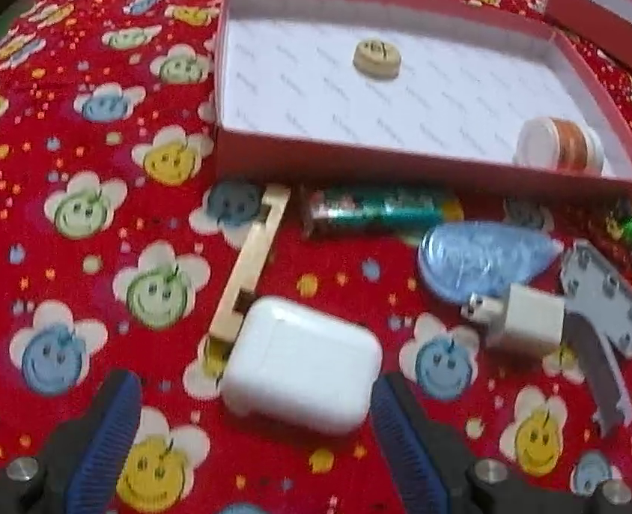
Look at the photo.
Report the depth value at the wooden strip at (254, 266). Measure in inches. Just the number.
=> 7.4
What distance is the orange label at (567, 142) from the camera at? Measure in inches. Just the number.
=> 8.8
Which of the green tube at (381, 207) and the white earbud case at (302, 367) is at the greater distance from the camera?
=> green tube
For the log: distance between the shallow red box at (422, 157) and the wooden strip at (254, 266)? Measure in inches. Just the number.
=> 3.6
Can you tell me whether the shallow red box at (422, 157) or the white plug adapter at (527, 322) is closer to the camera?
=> white plug adapter
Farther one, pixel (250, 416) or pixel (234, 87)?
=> pixel (234, 87)
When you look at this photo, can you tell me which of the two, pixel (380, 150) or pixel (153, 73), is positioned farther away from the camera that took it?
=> pixel (153, 73)
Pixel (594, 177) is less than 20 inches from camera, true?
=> yes
